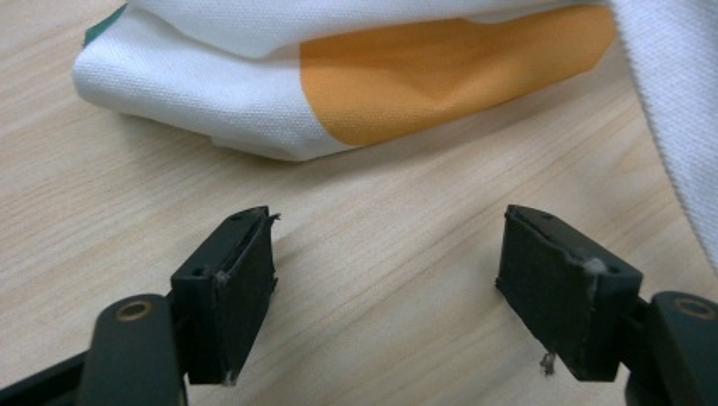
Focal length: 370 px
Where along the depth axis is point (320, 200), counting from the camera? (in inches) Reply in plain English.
From where the picture was taken, point (320, 200) is about 4.7in away.
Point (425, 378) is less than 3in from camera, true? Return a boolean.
false
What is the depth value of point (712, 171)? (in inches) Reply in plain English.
Relative to the camera, point (712, 171) sits at a depth of 3.1in.
